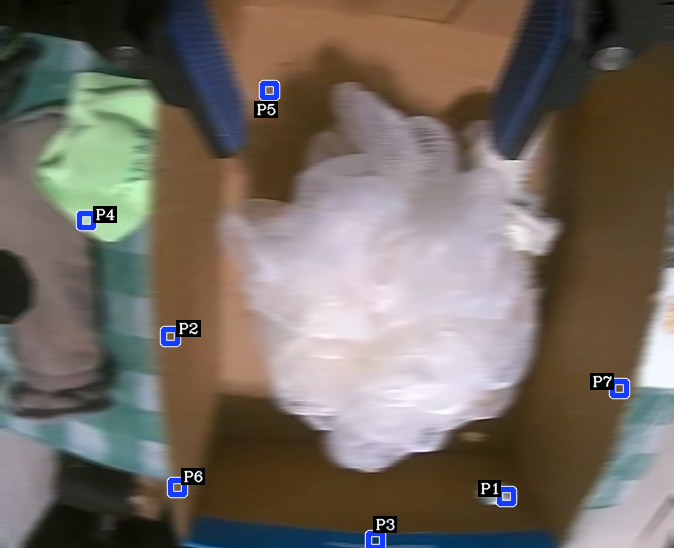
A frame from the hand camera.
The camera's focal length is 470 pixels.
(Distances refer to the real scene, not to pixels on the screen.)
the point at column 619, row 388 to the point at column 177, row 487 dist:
23.2cm
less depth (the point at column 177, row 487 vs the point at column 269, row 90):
the point at column 177, row 487
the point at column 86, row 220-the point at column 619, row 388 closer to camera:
the point at column 619, row 388
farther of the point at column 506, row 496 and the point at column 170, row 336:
the point at column 506, row 496
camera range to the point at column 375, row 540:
23.6cm
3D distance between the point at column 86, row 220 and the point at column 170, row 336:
11.3cm
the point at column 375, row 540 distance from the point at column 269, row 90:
27.1cm
